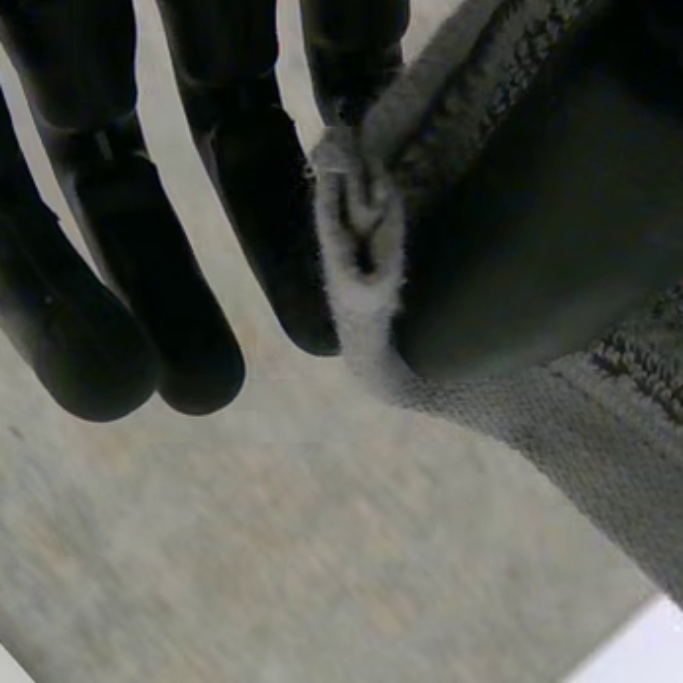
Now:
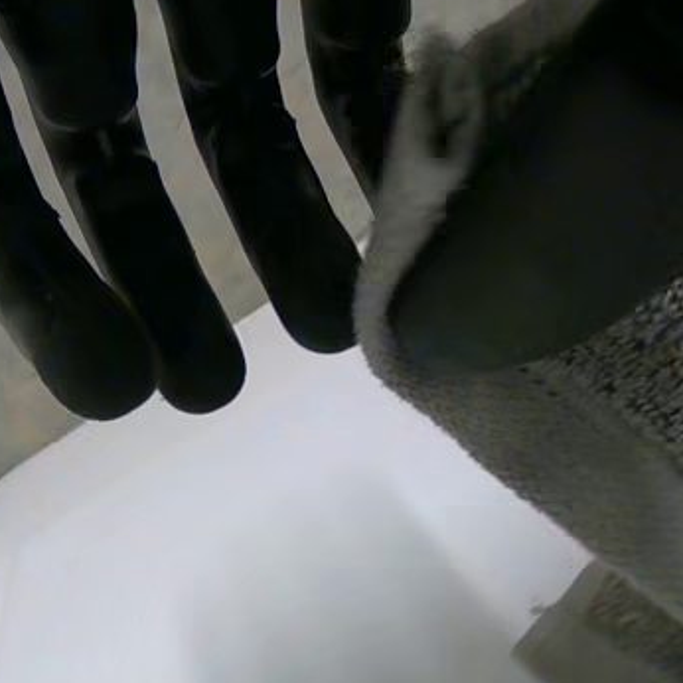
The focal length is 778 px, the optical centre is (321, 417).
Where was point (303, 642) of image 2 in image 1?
out of view
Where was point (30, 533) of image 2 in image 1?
out of view
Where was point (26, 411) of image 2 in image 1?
out of view
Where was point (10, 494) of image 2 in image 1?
out of view
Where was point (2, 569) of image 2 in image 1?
out of view
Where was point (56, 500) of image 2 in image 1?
out of view
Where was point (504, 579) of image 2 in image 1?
out of view
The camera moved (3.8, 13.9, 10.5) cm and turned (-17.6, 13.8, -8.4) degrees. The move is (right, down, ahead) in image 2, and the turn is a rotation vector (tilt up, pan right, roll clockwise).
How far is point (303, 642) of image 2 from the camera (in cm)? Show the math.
Same point in image 1: out of view, so can't triangulate
Depth by eye ≈ 26.0 cm
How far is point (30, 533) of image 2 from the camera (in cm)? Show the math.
Same point in image 1: out of view, so can't triangulate
Depth by eye ≈ 48.2 cm
